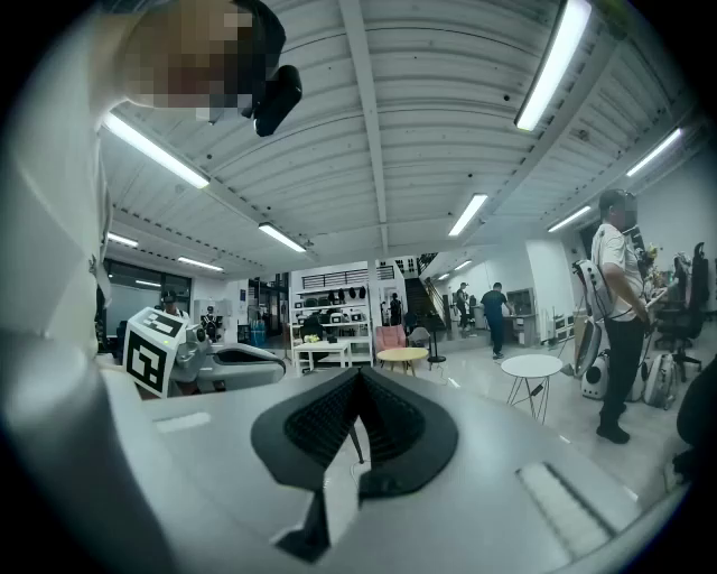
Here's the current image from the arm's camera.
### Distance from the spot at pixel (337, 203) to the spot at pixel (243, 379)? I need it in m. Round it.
2.7 meters

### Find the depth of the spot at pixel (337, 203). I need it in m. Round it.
2.5 meters

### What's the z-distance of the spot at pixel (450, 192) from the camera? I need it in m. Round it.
2.2 meters

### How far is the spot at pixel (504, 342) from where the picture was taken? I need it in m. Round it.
3.4 meters

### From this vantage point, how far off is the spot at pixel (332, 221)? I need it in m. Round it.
3.0 meters

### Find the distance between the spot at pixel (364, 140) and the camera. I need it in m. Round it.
1.4 meters

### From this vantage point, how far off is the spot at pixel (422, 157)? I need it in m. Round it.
1.6 meters

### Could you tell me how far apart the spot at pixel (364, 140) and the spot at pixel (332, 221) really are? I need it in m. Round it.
1.7 meters

